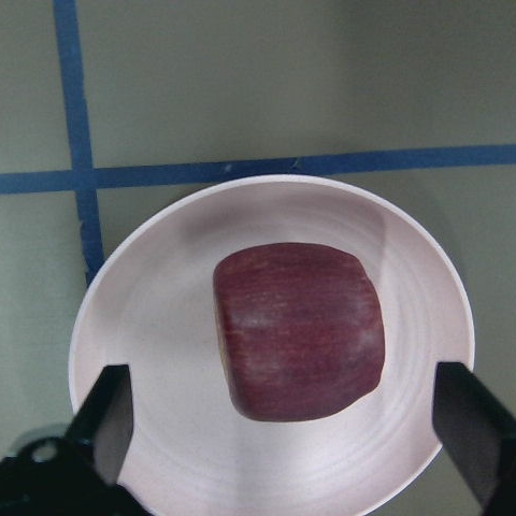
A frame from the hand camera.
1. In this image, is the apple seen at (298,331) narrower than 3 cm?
nope
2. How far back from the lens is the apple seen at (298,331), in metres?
approximately 0.184 m
